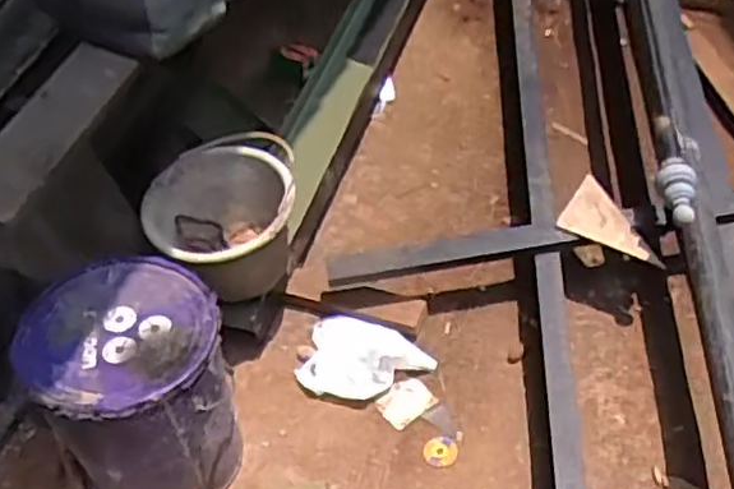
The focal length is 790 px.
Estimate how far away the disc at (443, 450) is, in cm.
148.7
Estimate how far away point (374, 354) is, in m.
1.517
